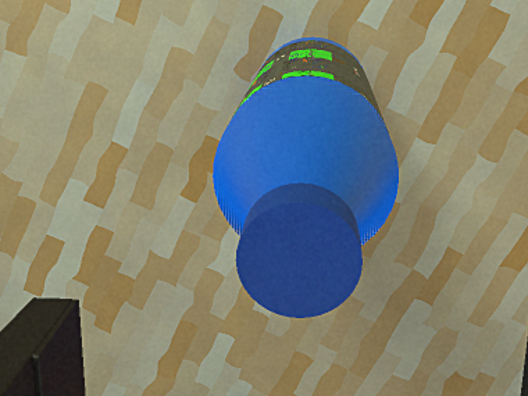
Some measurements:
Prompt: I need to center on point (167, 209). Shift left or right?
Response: Left, I think.

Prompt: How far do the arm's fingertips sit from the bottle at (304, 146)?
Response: Around 7.0 centimetres to the bottle at (304, 146).

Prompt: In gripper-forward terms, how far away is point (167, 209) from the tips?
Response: About 23.0 centimetres along the axis.

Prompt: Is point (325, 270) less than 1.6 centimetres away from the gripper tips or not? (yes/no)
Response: no

